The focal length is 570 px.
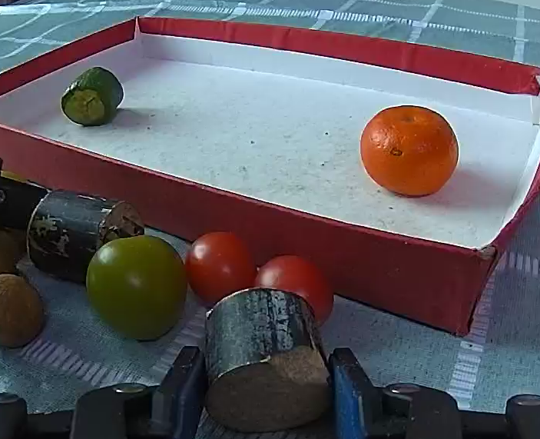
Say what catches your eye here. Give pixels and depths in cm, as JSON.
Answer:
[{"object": "green tomato", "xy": [136, 286], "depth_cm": 18.0}, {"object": "orange", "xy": [409, 151], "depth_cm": 24.0}, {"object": "red box lid", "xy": [349, 250], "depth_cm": 18.6}]

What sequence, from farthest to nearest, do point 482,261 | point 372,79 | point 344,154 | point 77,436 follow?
point 372,79 → point 344,154 → point 482,261 → point 77,436

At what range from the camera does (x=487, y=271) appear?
0.17 m

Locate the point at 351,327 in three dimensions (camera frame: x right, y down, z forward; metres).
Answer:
(0.028, 0.037, 0.191)

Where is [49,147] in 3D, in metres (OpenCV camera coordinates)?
(-0.102, -0.033, 0.253)

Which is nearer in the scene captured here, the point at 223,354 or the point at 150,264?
the point at 223,354

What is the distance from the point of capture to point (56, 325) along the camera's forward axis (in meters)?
0.20

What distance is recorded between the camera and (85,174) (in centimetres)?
24.8

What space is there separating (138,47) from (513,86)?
11.25 inches

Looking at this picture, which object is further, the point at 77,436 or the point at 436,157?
the point at 436,157

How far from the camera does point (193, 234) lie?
8.97 inches

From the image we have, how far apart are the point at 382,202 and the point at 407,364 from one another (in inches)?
3.70

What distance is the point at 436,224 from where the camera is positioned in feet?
0.78

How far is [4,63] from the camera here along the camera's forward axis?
484mm

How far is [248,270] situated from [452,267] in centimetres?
6.8

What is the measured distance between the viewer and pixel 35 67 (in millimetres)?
366

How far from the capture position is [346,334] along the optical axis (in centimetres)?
18.9

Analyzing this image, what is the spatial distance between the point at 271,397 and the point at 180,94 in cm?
27.5
